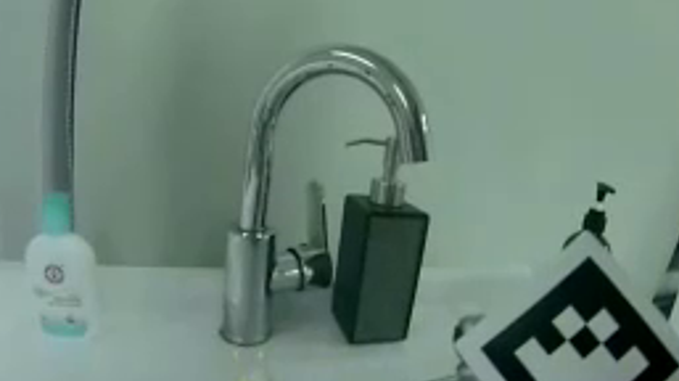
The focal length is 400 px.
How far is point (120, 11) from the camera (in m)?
0.456
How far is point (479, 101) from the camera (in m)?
0.639
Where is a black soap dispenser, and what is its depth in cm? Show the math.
Position in the image: (381, 244)
Endpoints: (342, 237), (423, 246)
Apparent size = sqrt((423 - 342)^2 + (246 - 237)^2) = 81 px
Physical size: about 7.3 cm
Depth = focal length * physical size / apparent size = 400 * 7.3 / 81 = 36.0 cm
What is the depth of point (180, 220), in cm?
54.5
